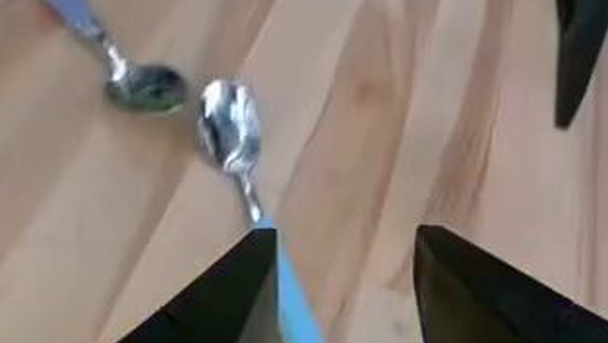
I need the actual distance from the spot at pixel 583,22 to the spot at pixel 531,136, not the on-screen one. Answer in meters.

0.092 meters

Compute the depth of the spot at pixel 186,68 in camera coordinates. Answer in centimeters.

31.0 centimeters

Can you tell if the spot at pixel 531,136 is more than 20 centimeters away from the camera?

yes

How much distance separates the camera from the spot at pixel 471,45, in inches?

14.0 inches

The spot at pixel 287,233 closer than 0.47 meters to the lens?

yes

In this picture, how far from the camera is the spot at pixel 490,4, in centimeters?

37.7 centimeters

